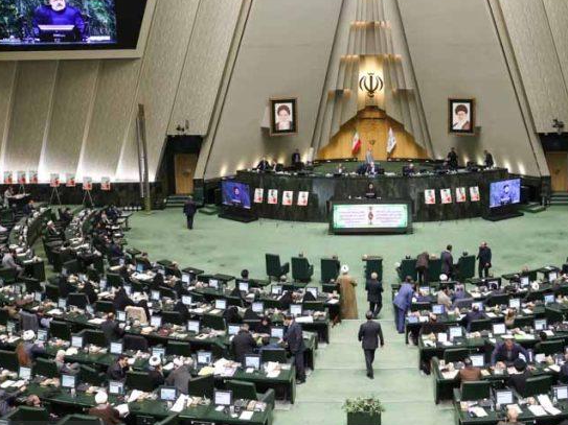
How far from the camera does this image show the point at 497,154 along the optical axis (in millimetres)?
34129

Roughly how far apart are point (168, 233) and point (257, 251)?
4.81 m

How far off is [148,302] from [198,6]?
634 inches

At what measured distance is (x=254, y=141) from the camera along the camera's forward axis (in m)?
34.9

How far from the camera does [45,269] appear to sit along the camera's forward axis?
23.4 meters

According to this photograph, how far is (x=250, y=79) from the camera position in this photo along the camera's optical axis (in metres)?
32.6

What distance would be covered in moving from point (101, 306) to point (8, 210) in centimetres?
1372

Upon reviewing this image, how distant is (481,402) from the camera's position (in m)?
11.5

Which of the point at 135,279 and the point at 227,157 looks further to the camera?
the point at 227,157

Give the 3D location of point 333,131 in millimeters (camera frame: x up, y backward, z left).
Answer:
(4122, -39170, -2486)

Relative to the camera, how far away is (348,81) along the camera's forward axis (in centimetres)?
3890

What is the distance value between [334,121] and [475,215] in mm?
11240

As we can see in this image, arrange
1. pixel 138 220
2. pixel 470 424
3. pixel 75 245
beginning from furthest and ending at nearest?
pixel 138 220 > pixel 75 245 > pixel 470 424

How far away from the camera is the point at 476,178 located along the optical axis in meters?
29.9

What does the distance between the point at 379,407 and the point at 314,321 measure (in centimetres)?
456

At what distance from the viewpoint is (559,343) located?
13167 mm

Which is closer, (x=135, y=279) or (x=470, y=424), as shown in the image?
(x=470, y=424)

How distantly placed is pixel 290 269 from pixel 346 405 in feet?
36.8

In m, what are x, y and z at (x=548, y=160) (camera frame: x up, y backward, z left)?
(2.31, -33.54, -11.74)

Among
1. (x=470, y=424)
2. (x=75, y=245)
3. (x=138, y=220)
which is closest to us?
(x=470, y=424)

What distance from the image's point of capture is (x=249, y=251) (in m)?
25.8

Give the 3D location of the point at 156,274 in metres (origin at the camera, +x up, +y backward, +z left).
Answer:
(-1.49, -19.55, 3.07)

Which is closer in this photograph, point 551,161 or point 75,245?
point 75,245
